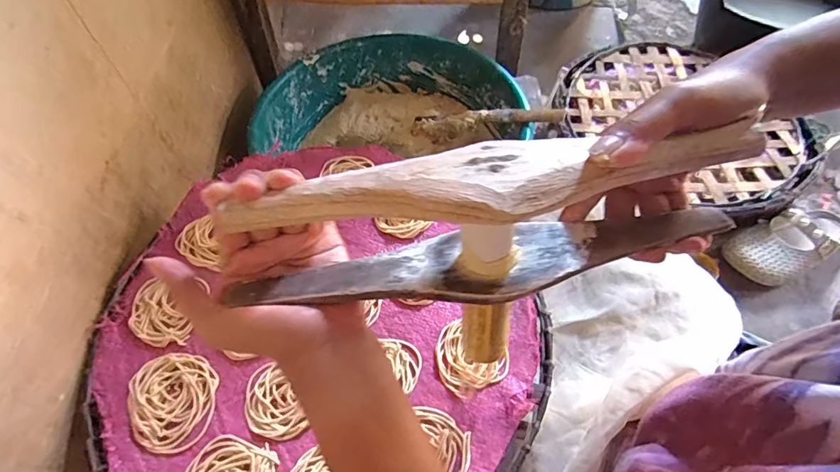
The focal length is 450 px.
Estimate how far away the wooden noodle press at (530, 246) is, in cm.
27.1
